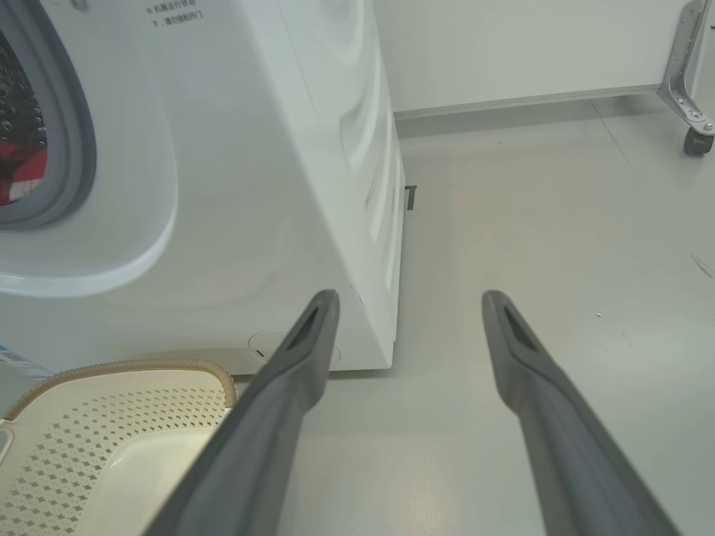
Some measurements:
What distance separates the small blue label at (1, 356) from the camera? Roughly 20.8 inches
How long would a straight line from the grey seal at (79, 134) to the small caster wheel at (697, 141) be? Roughly 36.2 inches
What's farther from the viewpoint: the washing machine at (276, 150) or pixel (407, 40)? Pixel (407, 40)
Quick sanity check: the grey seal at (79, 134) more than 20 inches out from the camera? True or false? False
